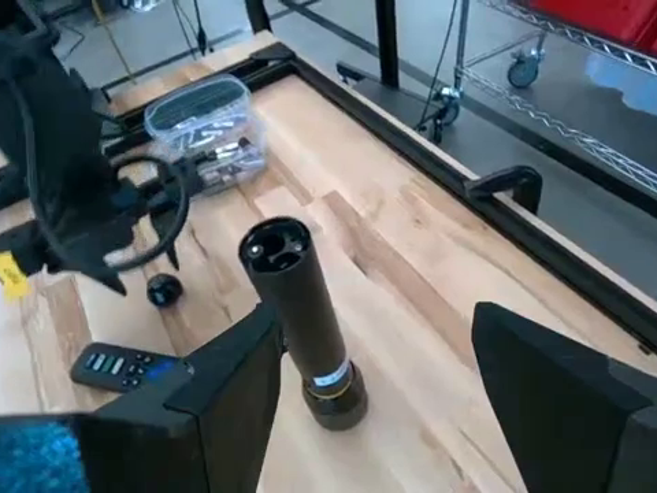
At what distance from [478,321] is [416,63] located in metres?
2.143

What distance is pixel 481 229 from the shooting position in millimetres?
461

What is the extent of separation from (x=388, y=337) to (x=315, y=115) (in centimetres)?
36.7

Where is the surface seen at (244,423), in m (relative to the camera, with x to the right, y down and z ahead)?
(-0.014, 0.029, 0.073)

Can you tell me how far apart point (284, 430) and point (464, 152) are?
1.487 meters

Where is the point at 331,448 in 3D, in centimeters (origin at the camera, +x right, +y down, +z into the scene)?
(0.3, 15.8, 34.6)

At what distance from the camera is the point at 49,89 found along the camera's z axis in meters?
0.318

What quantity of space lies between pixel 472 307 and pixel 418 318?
0.168ft

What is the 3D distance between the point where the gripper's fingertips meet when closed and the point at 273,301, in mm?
124

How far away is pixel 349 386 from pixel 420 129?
148.8 centimetres

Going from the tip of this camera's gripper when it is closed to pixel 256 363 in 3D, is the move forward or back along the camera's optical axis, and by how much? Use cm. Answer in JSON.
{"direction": "back", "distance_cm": 3.0}

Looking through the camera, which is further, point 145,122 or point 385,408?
point 145,122

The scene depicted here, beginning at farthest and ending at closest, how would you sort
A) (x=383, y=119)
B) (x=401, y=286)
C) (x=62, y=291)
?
(x=383, y=119) → (x=62, y=291) → (x=401, y=286)

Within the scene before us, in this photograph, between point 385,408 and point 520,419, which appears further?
point 385,408

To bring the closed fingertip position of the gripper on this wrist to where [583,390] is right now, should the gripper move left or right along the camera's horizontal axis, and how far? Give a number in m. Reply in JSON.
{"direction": "right", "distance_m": 0.025}

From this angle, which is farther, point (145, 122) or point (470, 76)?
point (470, 76)

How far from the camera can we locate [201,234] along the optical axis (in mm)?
526

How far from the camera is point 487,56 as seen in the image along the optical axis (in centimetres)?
183.1

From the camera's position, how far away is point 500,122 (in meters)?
1.707

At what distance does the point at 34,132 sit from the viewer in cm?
31.9

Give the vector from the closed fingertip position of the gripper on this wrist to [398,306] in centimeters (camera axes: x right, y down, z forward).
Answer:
(5.3, 3.8, 31.1)

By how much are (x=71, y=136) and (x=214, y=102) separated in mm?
349

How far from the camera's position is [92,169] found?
355 millimetres

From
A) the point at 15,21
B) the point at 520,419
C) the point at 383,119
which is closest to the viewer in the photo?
the point at 520,419

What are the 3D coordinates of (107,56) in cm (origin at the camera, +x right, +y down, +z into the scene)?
(-130.9, -112.5, 265.1)

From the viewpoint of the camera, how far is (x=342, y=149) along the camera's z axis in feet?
1.903

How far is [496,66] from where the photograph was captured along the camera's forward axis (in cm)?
194.6
